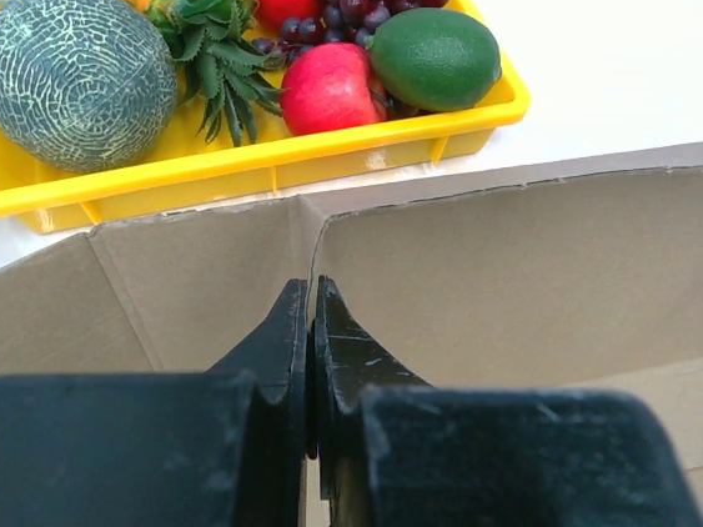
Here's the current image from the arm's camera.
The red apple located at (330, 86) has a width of 6.6 cm.
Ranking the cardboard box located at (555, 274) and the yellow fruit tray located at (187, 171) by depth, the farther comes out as the yellow fruit tray.
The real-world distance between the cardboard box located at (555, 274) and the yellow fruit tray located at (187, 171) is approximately 20.9 cm.
